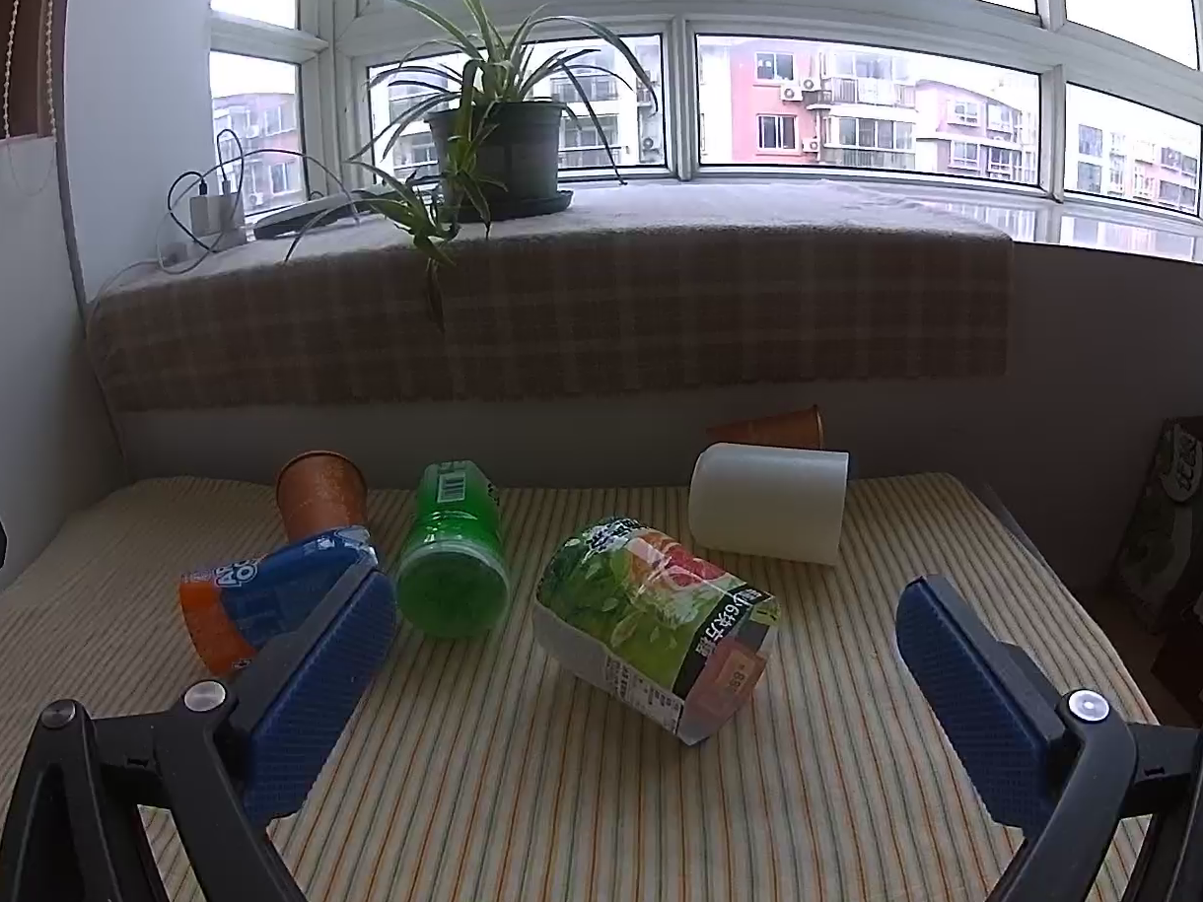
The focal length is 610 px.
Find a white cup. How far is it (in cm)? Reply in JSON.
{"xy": [775, 502], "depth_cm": 35.5}
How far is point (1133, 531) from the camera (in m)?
0.569
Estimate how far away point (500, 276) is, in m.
0.457
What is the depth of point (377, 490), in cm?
47.7
